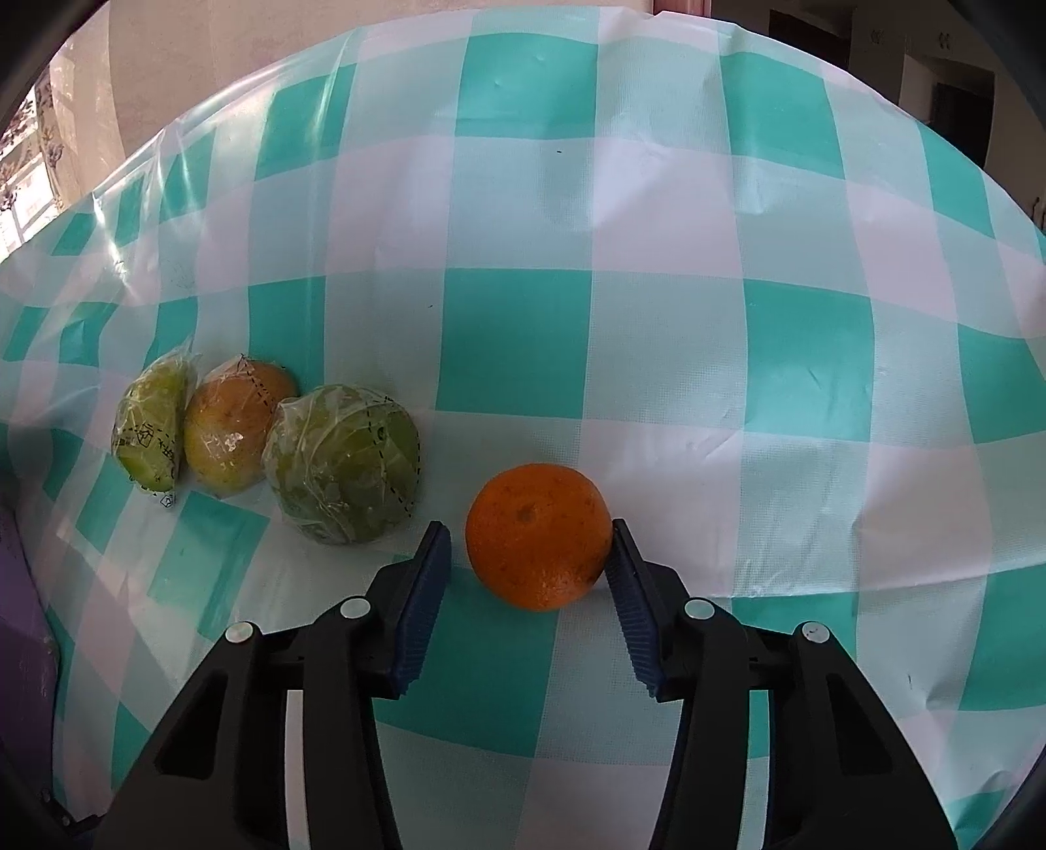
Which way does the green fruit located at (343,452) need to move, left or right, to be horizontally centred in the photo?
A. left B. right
B. right
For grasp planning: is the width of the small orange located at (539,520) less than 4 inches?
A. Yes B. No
A. Yes
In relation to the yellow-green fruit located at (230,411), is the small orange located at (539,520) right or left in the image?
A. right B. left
A. right
